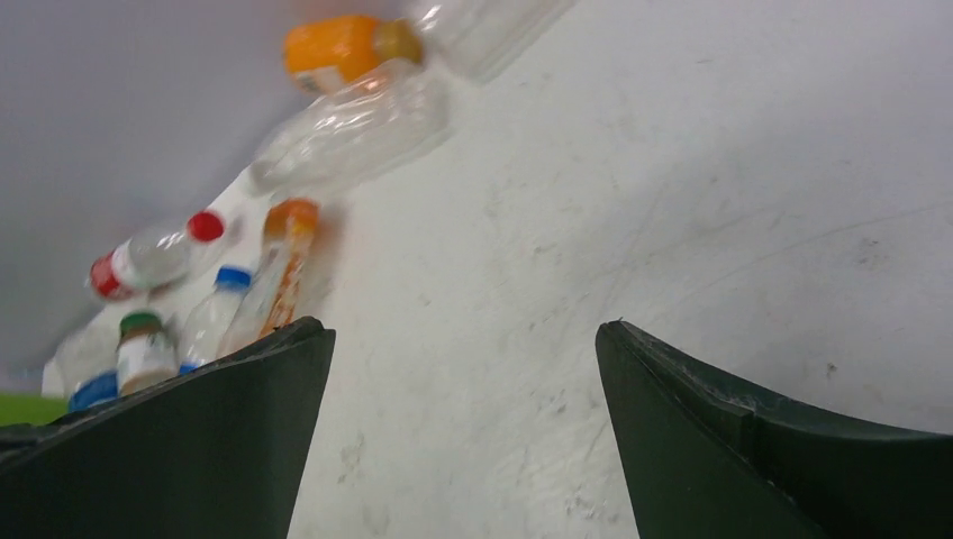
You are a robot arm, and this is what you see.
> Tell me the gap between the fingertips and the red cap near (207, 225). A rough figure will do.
Around 0.44m.
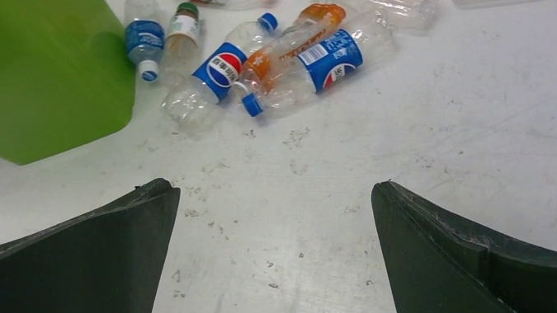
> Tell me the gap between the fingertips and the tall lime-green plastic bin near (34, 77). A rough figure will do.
Around 0.45m.
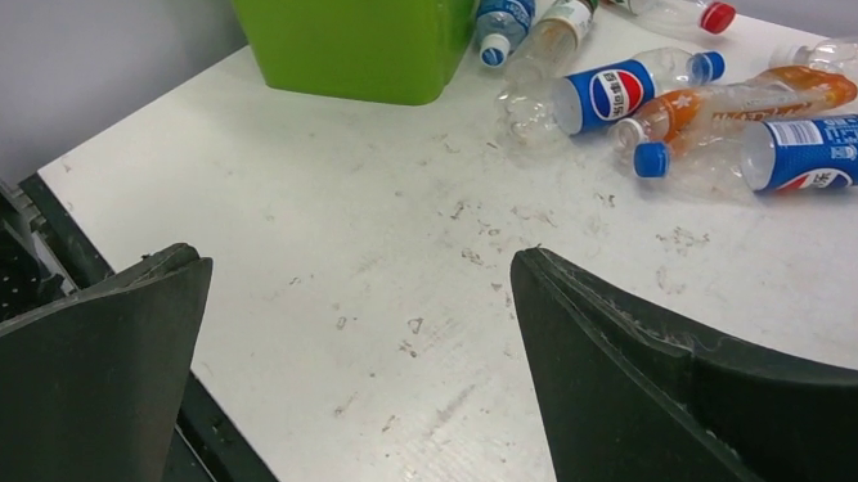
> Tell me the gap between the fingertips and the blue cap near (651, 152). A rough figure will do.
Around 0.40m.
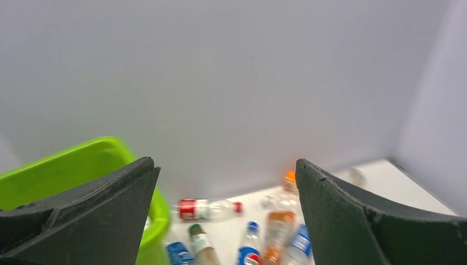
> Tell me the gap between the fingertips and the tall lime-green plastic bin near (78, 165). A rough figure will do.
Around 0.44m.
